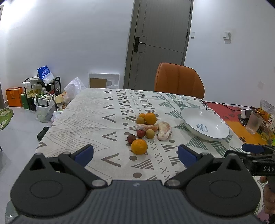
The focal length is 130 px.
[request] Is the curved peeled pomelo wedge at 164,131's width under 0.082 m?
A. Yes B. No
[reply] A
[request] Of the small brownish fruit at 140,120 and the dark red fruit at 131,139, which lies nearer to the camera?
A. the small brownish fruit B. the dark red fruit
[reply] B
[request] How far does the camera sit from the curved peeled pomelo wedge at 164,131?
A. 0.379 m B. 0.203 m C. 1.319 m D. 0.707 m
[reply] A
